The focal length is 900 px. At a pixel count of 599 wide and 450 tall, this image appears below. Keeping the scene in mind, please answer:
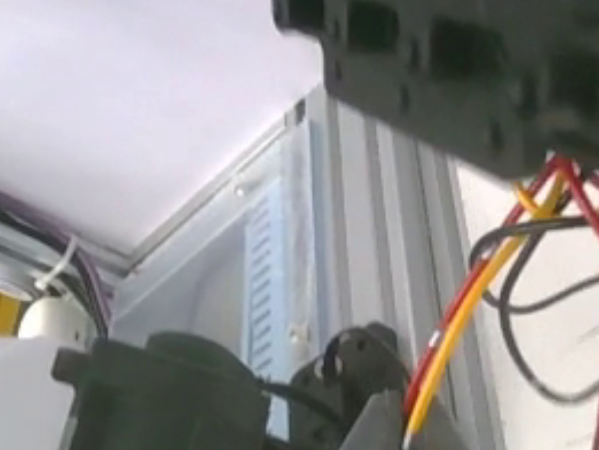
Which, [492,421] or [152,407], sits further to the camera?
[492,421]

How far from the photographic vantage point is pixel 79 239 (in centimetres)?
68.6

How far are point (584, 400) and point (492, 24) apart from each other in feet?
0.884

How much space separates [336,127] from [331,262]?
10.4 cm

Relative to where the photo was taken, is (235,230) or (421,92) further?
(235,230)

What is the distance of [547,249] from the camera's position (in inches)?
14.46

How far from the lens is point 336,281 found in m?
0.472

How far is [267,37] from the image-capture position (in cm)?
56.6

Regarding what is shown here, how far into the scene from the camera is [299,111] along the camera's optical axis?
0.595 meters

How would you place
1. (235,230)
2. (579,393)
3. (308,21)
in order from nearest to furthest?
(308,21), (579,393), (235,230)

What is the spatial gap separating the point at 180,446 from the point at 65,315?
1.388 feet

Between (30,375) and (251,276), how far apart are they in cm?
27.4

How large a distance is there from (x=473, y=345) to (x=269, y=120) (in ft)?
0.929

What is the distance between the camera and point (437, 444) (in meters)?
0.113

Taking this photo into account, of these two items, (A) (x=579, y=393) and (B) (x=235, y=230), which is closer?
(A) (x=579, y=393)

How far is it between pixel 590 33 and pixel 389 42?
0.037 meters

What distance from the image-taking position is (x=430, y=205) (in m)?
0.443

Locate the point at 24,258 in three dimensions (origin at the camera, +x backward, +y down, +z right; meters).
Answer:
(-0.669, 0.026, -0.195)

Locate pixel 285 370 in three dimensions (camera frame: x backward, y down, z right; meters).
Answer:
(-0.472, 0.077, -0.007)

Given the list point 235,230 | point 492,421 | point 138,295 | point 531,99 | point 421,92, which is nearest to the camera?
point 531,99

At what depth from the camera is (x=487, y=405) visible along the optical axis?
1.159ft

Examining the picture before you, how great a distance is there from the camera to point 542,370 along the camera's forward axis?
33.9 centimetres

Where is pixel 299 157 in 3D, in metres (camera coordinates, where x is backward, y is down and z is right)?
(-0.562, -0.040, 0.001)
